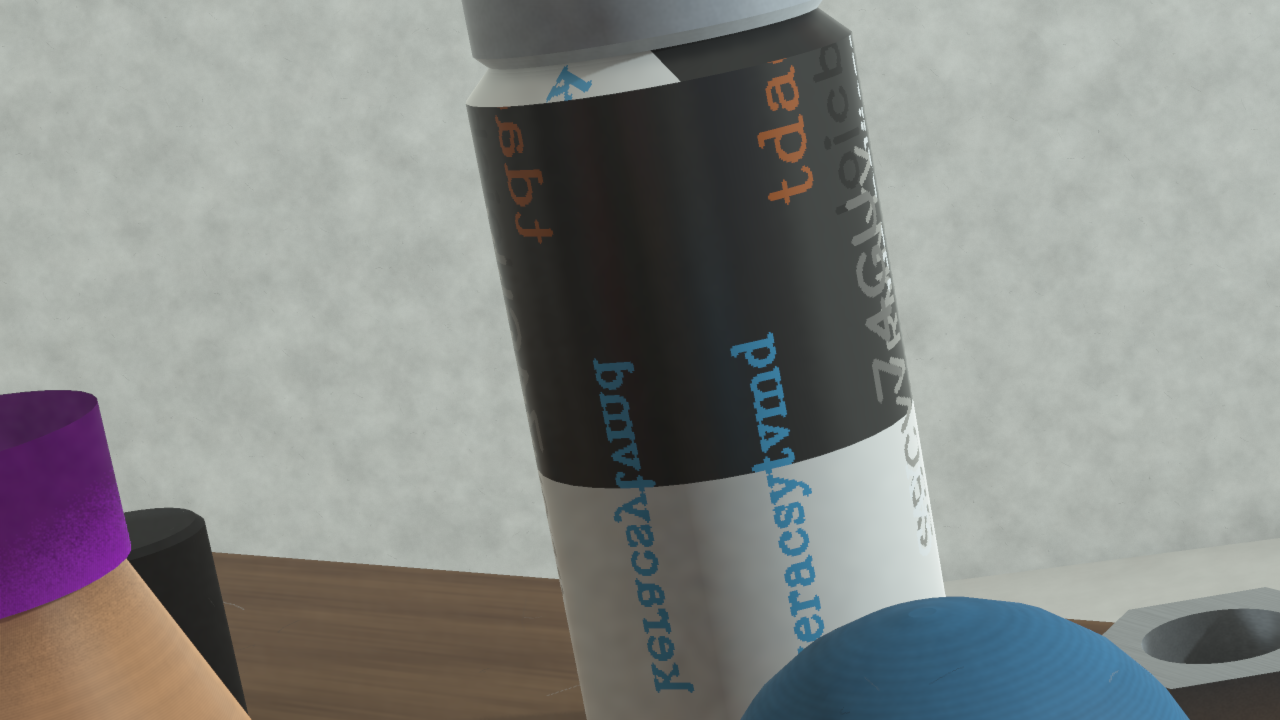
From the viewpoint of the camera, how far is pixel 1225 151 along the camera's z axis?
129.38 inches

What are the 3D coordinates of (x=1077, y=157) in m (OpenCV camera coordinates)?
(0.561, -0.260, 3.315)

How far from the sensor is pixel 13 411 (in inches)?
8.69

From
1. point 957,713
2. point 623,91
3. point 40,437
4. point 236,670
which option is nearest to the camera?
point 40,437

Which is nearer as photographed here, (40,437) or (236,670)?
(40,437)

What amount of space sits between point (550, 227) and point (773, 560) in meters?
0.06

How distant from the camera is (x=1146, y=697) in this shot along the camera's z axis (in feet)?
0.86

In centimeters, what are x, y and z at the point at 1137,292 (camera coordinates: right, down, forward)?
(64.4, -8.7, 334.3)

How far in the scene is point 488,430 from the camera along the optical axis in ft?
11.52

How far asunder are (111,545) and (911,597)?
216mm

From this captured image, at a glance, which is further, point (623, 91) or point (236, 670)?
point (236, 670)

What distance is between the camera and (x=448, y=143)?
11.249 feet

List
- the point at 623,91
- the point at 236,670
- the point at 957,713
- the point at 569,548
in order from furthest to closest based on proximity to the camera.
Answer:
the point at 236,670 > the point at 569,548 > the point at 623,91 > the point at 957,713

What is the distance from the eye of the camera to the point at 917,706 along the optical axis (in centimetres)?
25.5

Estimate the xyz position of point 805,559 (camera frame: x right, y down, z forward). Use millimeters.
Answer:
(26, 31, 398)

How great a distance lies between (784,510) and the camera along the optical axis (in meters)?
0.40

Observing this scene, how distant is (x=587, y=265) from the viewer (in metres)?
0.39

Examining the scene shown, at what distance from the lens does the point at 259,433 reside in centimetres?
356.0

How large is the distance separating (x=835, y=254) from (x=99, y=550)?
20.1cm

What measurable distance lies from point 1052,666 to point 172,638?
91 millimetres

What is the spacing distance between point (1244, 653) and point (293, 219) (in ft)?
10.28

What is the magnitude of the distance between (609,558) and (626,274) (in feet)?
0.15
